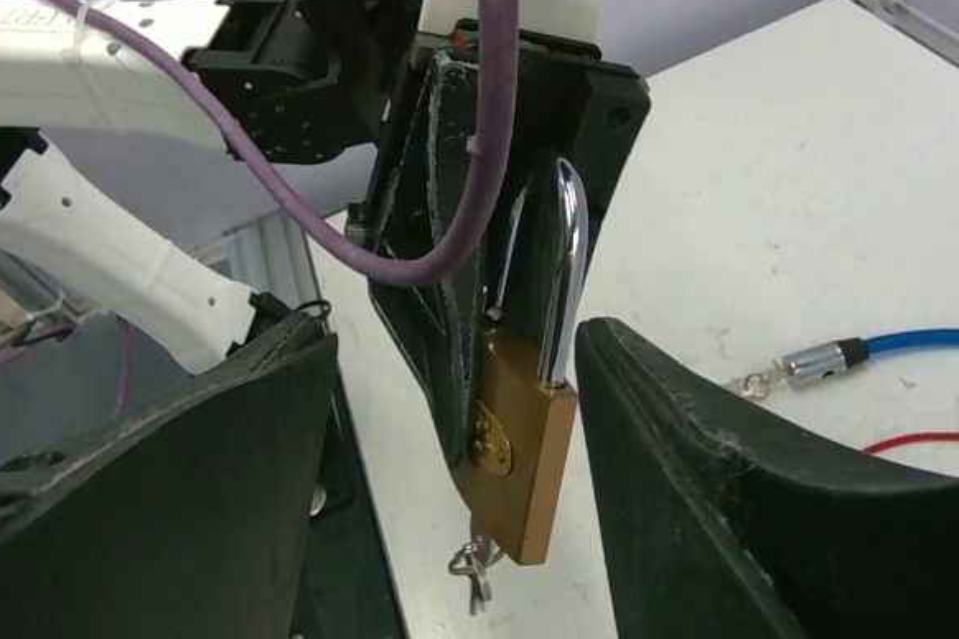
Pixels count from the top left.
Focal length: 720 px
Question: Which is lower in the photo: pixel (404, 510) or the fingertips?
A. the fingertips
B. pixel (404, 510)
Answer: B

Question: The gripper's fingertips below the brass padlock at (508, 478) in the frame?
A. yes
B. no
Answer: B

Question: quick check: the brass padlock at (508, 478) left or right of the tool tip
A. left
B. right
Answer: B

